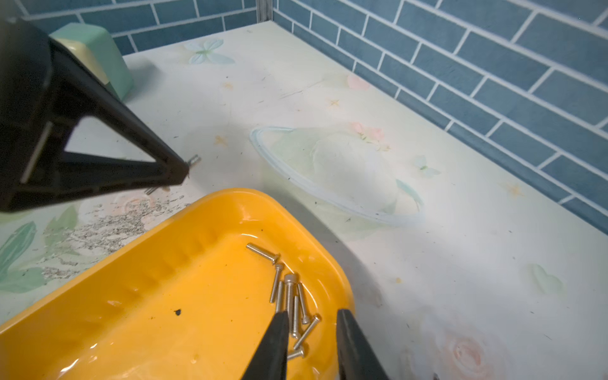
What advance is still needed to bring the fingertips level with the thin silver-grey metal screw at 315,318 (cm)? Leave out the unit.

7.3

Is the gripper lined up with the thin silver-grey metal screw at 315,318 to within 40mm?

no

